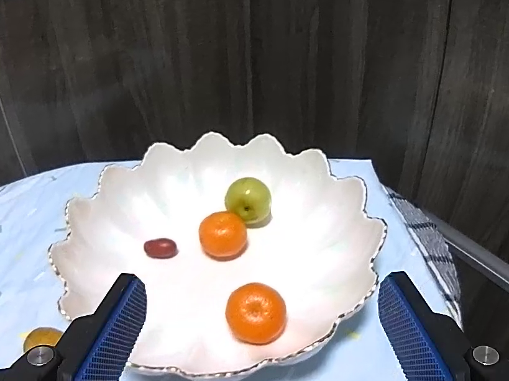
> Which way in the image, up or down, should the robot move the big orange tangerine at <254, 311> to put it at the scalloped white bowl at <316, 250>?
up
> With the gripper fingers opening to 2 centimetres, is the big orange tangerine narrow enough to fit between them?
no
